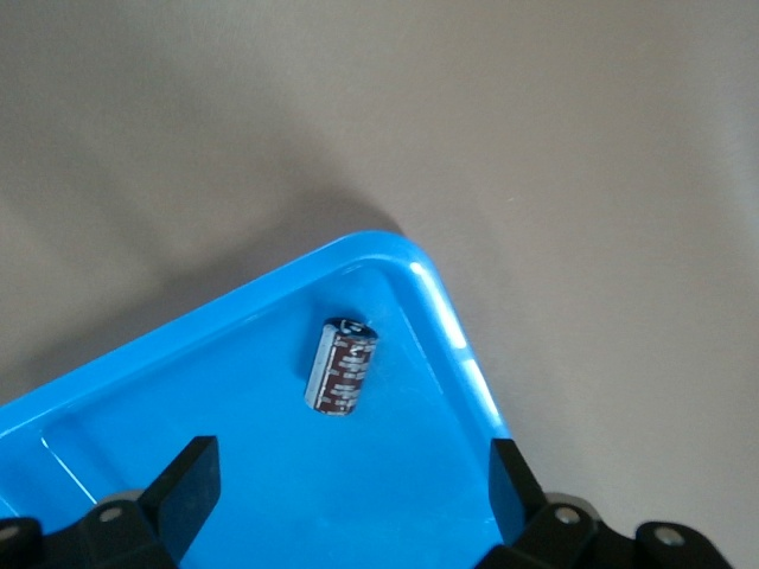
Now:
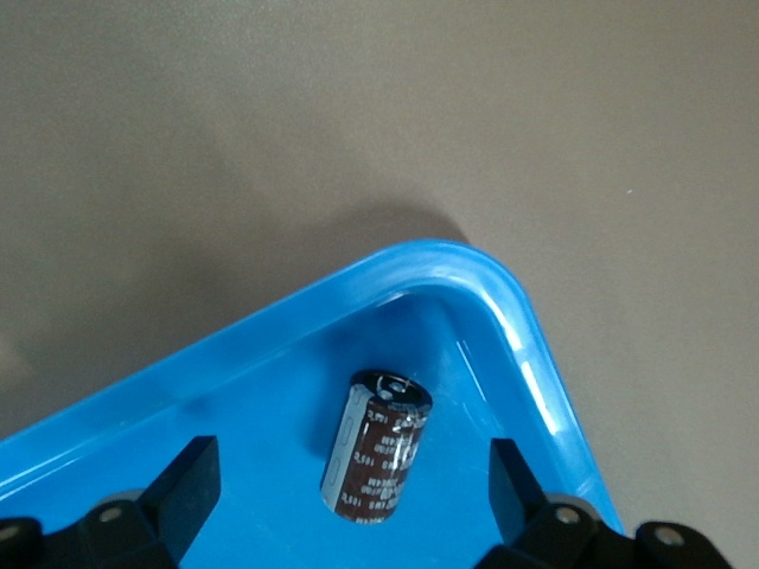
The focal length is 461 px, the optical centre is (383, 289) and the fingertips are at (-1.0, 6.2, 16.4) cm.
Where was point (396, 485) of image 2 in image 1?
[354, 390]
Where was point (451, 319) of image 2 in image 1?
[391, 285]
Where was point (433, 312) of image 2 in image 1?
[379, 278]
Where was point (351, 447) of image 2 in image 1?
[324, 364]
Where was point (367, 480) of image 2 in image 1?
[334, 385]
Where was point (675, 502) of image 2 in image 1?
[554, 417]
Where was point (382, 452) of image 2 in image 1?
[343, 366]
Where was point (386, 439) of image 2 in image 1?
[346, 357]
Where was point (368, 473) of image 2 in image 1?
[334, 381]
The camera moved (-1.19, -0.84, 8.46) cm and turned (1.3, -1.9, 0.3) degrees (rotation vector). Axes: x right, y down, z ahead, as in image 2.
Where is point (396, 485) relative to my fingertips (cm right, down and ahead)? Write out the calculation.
Same point in image 1: (354, 390)
Lens distortion: small
Without the rotation = (354, 390) rotated by (-1.3, 1.9, -0.3) degrees = (370, 401)
Shift in y = 401 − 485 = -84 px
Pixels from centre = 401 − 289 = 112 px
Depth = (focal length × move down − pixels from centre × move ahead) ÷ shift = (461 × (-0.84) − 112 × 8.46) ÷ (-84) = (-387.24 − 947.52) ÷ (-84) = -1334.76 ÷ (-84) = 15.9 cm
Right of the camera = (x − centre x) × depth ÷ focal length = (396 − 383) × 15.9 ÷ 461 = 0.4 cm
Down from the camera = (y − centre y) × depth ÷ focal length = (485 − 289) × 15.9 ÷ 461 = 6.8 cm
Offset = (right, down, depth) − fingertips = (0.4, 6.8, 15.9) − (-1.0, 6.2, 16.4) = (1.4, 0.6, -0.5) cm
Would the fingertips close on that exact spot? yes
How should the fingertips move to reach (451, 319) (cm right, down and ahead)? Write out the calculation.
Same point in image 1: (391, 285)
Lens distortion: small
Without the rotation = (391, 285) rotated by (-1.3, 1.9, -0.3) degrees = (406, 295)
Shift in x = 406 − 451 = -45 px
Pixels from centre = 406 − 383 = 23 px
Depth = (focal length × move right − pixels from centre × move ahead) ÷ shift = (461 × (-1.19) − 23 × 8.46) ÷ (-45) = (-548.59 − 194.58) ÷ (-45) = -743.17 ÷ (-45) = 16.5 cm
Right of the camera = (x − centre x) × depth ÷ focal length = (451 − 383) × 16.5 ÷ 461 = 2.4 cm
Down from the camera = (y − centre y) × depth ÷ focal length = (319 − 289) × 16.5 ÷ 461 = 1.1 cm
Offset = (right, down, depth) − fingertips = (2.4, 1.1, 16.5) − (-1.0, 6.2, 16.4) = (3.4, -5.1, 0.1) cm
Would the fingertips close on that exact spot? no
